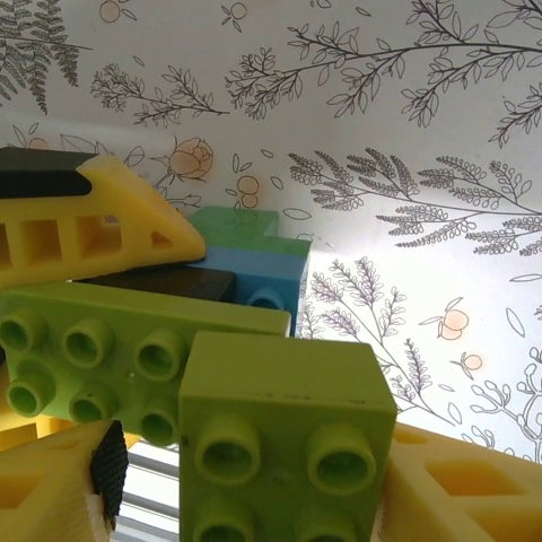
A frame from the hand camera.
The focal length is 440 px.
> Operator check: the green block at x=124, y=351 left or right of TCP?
left
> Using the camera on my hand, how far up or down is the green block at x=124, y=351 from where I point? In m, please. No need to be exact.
0.02 up
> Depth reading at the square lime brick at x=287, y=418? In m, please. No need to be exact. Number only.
0.07
